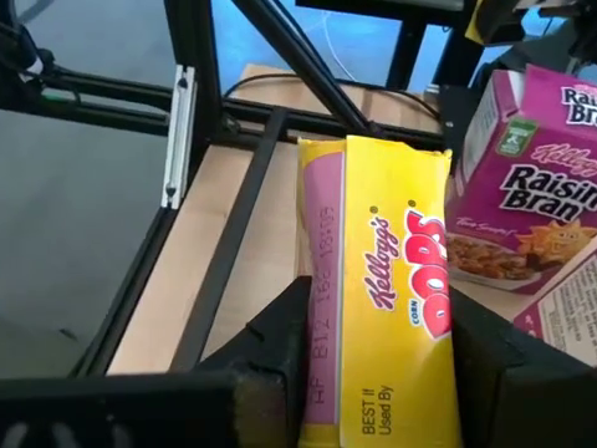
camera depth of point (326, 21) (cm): 219.1
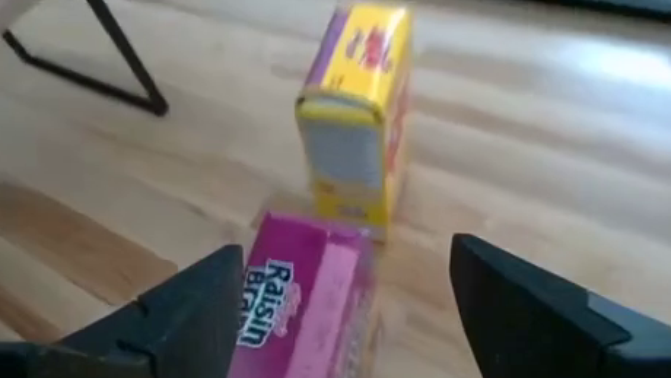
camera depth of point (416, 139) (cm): 34.5
